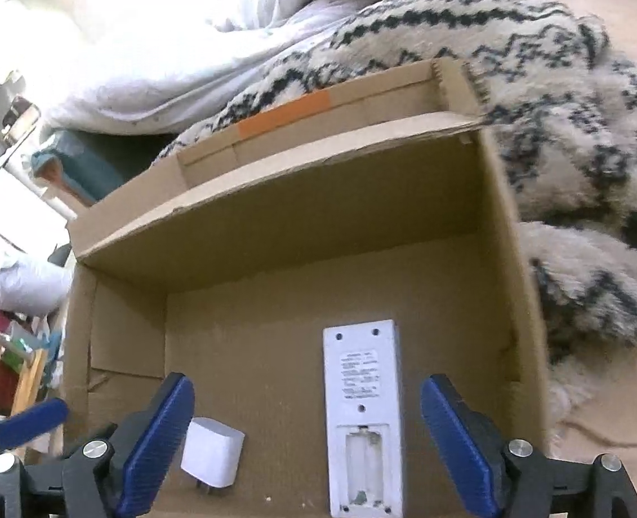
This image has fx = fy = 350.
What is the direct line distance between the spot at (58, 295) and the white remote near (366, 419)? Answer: 2.035 m
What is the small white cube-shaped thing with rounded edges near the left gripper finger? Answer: A plug-in power adapter
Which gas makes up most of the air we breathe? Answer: Nitrogen
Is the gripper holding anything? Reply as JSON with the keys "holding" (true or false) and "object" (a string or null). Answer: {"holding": false, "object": null}
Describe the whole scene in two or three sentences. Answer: An open cardboard box sits in the middle of the view with a couple of white items inside it. Behind it are a fluffy cream blanket with dark markings and some pale bedding, and there is clutter on the left. Blue-padded gripper fingers reach in from the bottom of the picture.
